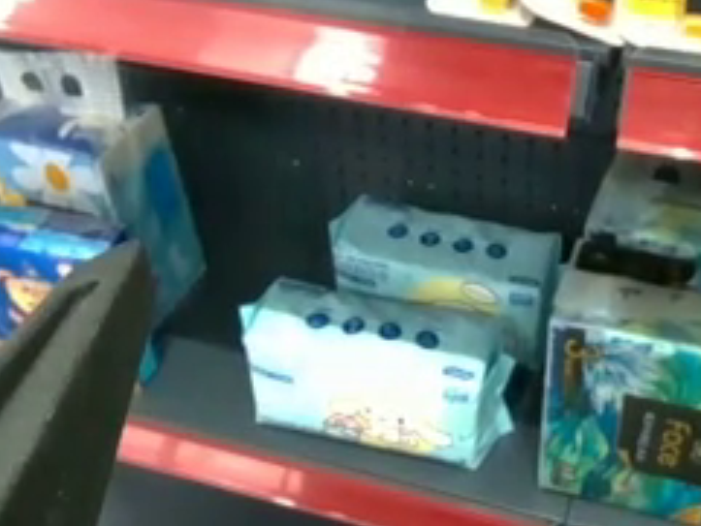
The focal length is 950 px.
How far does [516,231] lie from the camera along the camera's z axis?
831 mm

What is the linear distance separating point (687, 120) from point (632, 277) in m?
0.221

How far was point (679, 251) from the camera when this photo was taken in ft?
2.176

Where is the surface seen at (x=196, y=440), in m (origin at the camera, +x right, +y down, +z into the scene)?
(-0.124, 0.150, 0.806)

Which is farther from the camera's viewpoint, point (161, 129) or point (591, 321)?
point (161, 129)

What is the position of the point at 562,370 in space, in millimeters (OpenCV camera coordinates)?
(151, 75, 644)

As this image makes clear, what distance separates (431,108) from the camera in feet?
1.636

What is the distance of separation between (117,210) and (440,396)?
0.319 m

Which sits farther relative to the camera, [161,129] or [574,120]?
[161,129]

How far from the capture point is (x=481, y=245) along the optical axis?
0.821 meters

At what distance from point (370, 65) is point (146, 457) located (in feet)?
1.504

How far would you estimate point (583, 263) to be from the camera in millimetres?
670

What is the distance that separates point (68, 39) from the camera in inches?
22.65

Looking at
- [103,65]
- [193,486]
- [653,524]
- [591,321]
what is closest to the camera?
[591,321]

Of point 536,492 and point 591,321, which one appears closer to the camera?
point 591,321

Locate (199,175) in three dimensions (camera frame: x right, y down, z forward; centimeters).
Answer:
(-14.5, -8.6, 98.3)

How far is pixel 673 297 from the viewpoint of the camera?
0.619 meters

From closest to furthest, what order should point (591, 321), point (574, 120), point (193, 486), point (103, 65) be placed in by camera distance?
point (574, 120)
point (591, 321)
point (103, 65)
point (193, 486)

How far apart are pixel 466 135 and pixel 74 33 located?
0.384 m

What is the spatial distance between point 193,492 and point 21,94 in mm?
564

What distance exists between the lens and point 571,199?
84.1cm

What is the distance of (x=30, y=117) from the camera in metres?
0.849

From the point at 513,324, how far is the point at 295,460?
0.705 ft
